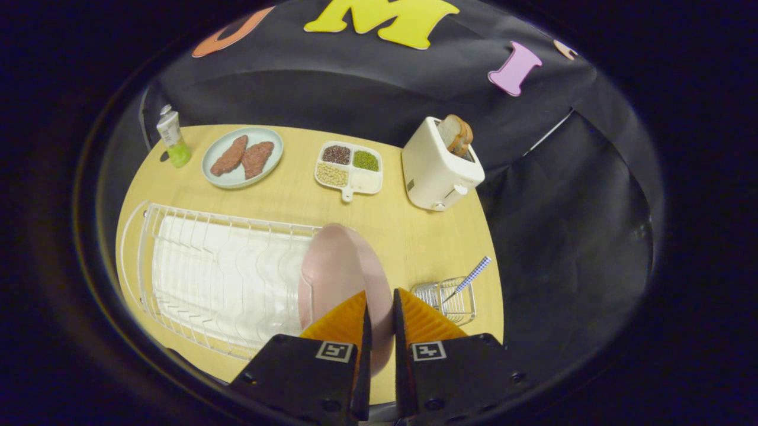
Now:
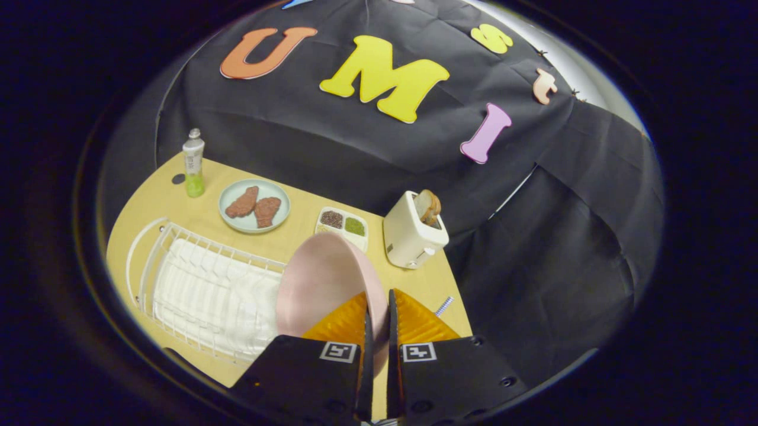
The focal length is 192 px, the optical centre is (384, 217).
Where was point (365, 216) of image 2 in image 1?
[378, 148]
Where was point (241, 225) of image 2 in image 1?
[228, 181]
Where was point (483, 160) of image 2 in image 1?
[516, 92]
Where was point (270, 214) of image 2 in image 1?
[261, 161]
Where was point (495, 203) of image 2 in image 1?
[530, 140]
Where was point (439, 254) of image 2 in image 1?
[471, 193]
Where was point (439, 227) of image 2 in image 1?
[471, 159]
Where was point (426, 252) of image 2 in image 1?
[456, 191]
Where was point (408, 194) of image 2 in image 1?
[430, 120]
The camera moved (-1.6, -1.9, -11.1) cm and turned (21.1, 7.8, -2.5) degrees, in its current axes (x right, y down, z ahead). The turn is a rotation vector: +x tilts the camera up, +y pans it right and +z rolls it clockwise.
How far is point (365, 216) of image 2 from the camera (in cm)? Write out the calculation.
Same point in image 1: (378, 148)
Lens distortion: too large to triangulate
Depth by eye ≈ 71.6 cm
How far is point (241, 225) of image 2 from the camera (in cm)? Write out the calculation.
Same point in image 1: (228, 181)
Lens distortion: too large to triangulate
Depth by eye ≈ 39.6 cm
